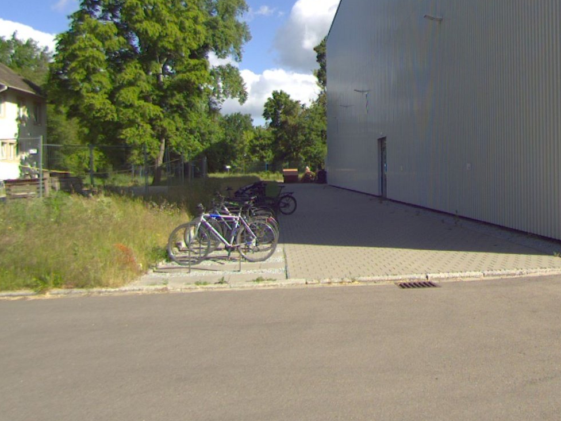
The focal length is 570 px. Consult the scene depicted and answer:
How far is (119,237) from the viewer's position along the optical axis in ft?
32.4

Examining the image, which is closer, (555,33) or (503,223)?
(555,33)

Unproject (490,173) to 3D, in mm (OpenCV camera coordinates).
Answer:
(5032, -829, 13004)

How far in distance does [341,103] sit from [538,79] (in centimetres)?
3223

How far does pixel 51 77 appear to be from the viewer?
4899 centimetres

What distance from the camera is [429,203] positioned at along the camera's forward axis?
1837 centimetres

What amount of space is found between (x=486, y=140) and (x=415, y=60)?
24.4 ft

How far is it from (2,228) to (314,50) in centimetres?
6878

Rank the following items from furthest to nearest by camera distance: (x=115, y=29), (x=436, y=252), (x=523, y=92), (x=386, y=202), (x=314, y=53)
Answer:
(x=314, y=53) → (x=115, y=29) → (x=386, y=202) → (x=523, y=92) → (x=436, y=252)

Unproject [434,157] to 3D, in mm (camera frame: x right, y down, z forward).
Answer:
(4981, -1612, 17742)

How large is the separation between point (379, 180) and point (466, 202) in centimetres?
1399

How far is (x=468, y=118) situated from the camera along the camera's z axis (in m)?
14.4

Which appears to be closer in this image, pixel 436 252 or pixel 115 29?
pixel 436 252

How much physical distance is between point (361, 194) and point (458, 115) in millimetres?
13201

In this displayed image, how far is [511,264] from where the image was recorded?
7.86 metres

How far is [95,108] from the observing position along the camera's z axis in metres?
42.6

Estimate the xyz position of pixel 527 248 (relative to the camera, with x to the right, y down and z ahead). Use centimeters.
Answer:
(421, 65, 920)

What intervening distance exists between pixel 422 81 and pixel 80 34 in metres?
31.6

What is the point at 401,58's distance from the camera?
22.0 m

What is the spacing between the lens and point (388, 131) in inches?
985

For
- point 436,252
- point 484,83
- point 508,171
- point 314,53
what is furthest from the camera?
point 314,53

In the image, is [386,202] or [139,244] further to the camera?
[386,202]

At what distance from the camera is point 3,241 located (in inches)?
337
